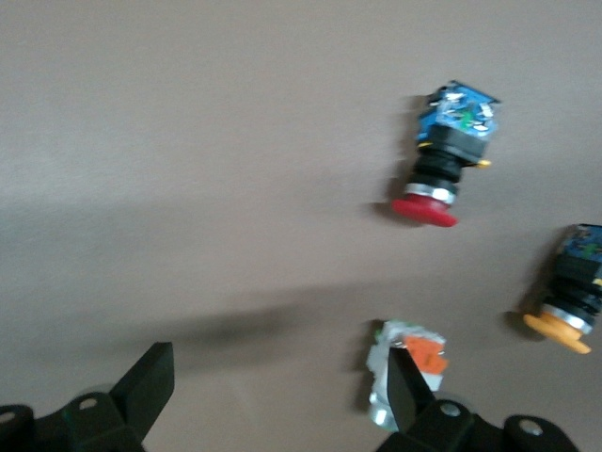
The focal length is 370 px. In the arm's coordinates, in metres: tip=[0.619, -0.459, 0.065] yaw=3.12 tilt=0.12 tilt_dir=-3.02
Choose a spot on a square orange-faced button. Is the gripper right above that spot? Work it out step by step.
Square orange-faced button: at (428, 354)
Spot straight below the gripper: (274, 320)
Offset right in the picture ≈ 0.090 m
Offset up in the picture ≈ -0.018 m
Picture right, in the arm's axes = (cos(yaw), sin(yaw)) = (cos(3.12), sin(3.12)) = (-1.000, 0.022)
Picture up, in the arm's axes = (-sin(yaw), cos(yaw)) = (-0.022, -1.000)
Move = offset right × picture right + offset up × picture up = 0.090 × (-1.000, 0.022) + (-0.018) × (-0.022, -1.000) = (-0.090, 0.020) m
Goal = tip + move = (0.619, -0.459) + (-0.090, 0.020) = (0.529, -0.439) m
Distance to move = √((-0.090)² + 0.020²) = 0.092 m
Lined up (within 0.02 m)? 0.092 ≥ 0.02, so no
